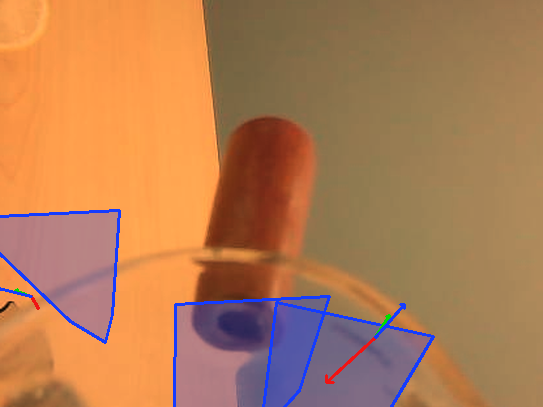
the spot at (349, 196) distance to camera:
185 centimetres
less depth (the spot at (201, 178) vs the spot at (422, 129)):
the spot at (201, 178)
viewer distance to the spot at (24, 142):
46 centimetres
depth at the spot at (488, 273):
160 centimetres
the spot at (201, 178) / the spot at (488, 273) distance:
110 centimetres
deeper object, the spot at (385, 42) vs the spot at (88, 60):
the spot at (385, 42)
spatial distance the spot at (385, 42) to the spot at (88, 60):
157 centimetres
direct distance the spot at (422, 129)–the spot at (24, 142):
151 centimetres
